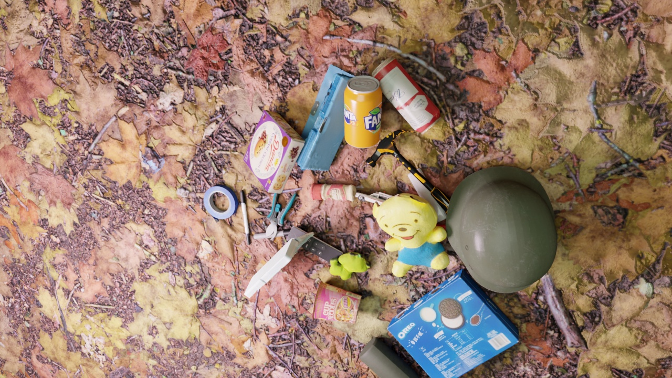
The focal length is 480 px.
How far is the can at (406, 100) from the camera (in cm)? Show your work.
Edges: (379, 64), (431, 126)
True span across the line of sight ≈ 17.1 cm
Span in the image = √((431 − 379)² + (126 − 64)²) = 81 px
Depth = focal length × true span / span in the image = 480 × 17.1 / 81 = 101.3 cm
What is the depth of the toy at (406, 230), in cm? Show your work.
Edges: (407, 193), (433, 269)
True span across the line of sight ≈ 17.7 cm
Span in the image = √((433 − 407)² + (269 − 193)²) = 80 px
Depth = focal length × true span / span in the image = 480 × 17.7 / 80 = 106.2 cm
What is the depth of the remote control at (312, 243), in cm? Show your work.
Edges: (289, 231), (337, 258)
True span across the line of sight ≈ 13.8 cm
Span in the image = √((337 − 289)² + (258 − 231)²) = 55 px
Depth = focal length × true span / span in the image = 480 × 13.8 / 55 = 120.4 cm
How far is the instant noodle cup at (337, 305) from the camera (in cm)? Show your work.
Edges: (315, 299), (358, 310)
True span across the line of sight ≈ 11.1 cm
Span in the image = √((358 − 315)² + (310 − 299)²) = 44 px
Depth = focal length × true span / span in the image = 480 × 11.1 / 44 = 121.1 cm
